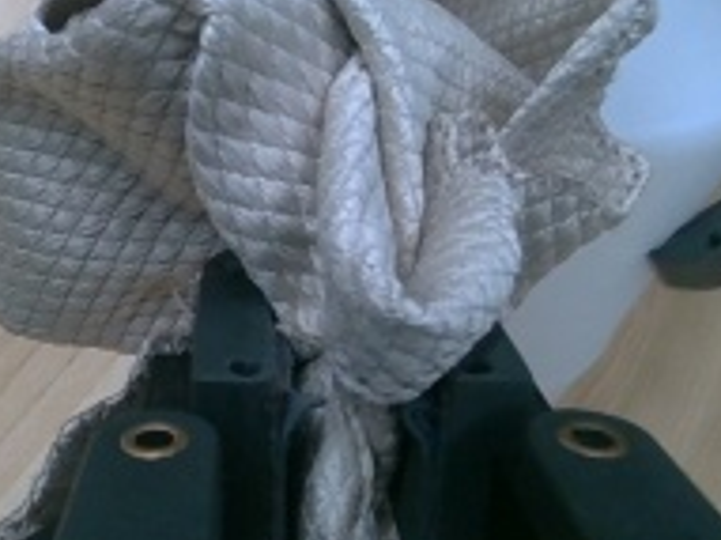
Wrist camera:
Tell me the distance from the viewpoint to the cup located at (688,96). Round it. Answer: 6 in
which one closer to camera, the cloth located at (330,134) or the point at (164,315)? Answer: the cloth located at (330,134)
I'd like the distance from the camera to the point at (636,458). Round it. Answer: 3 in
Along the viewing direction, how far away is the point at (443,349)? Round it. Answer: 3 in
